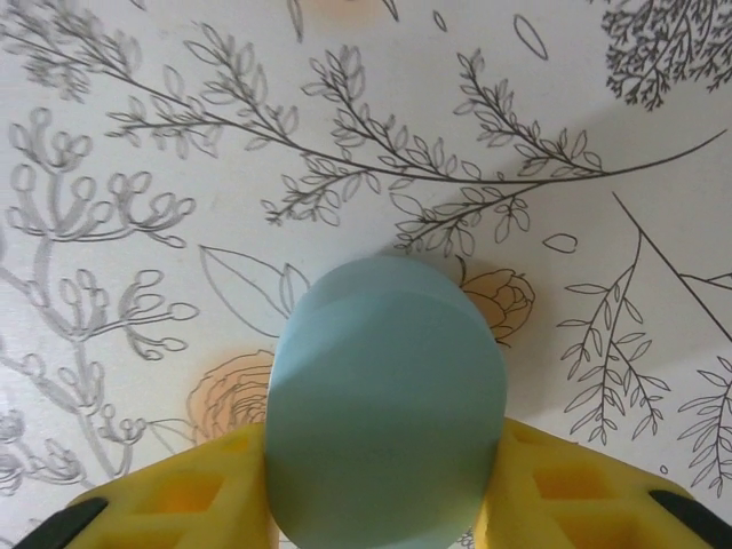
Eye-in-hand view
Between the surface at (103, 350) and the round pale-blue plastic case at pixel (386, 423), the one lying at greater depth is the surface at (103, 350).
From the viewpoint of this photo, the surface at (370, 174) is 8.6 cm away.
The 3D distance between the round pale-blue plastic case at pixel (386, 423) and the surface at (130, 173) comes to 6.7 cm.
The distance from the surface at (585, 73) to the surface at (477, 227) is 3.3 cm.
The surface at (676, 359) appears at a camera distance of 10.0 cm.
The distance from the camera to the surface at (54, 416) is 10.3 cm.
